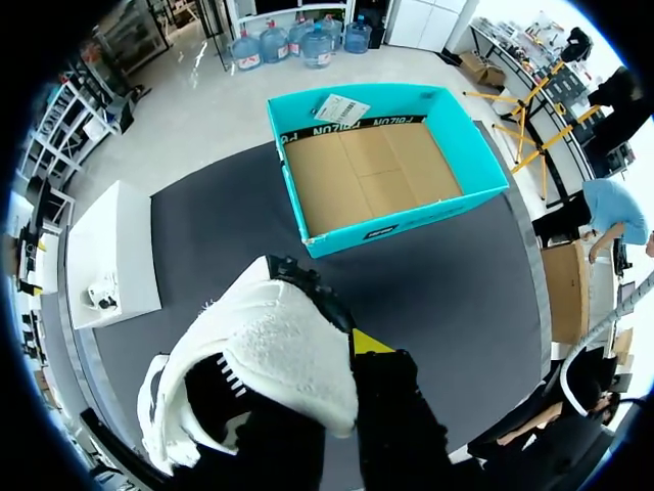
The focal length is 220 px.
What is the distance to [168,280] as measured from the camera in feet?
1.239

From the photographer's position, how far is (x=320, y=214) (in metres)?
0.426

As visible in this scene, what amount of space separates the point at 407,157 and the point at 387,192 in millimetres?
120

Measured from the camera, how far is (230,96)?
1.376 meters

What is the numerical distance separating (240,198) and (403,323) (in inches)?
17.20

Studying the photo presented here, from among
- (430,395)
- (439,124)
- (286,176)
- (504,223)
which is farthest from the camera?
(504,223)

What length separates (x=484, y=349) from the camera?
0.417m

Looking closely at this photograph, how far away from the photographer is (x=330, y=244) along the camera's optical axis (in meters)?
0.333

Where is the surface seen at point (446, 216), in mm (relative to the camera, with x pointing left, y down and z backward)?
(-226, -77, -426)

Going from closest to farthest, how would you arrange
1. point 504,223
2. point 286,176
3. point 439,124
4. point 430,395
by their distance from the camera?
point 286,176, point 430,395, point 439,124, point 504,223

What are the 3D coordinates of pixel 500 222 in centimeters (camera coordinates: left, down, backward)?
(-43.9, -8.2, -47.6)

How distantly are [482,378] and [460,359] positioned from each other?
12.2 cm

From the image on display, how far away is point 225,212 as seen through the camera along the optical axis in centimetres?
41.7

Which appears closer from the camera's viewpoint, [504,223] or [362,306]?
[362,306]

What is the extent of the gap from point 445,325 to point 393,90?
525mm

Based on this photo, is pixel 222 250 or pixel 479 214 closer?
pixel 222 250

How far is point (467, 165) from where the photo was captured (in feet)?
1.348

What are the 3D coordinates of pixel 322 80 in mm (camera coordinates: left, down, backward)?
(179, -1542, -1474)

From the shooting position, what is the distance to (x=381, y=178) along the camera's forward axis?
0.454 meters

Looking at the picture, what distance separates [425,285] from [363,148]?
1.119 feet

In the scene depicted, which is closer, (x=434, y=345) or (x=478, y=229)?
(x=434, y=345)

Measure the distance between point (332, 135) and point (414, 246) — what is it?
320 mm

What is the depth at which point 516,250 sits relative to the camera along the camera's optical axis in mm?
470
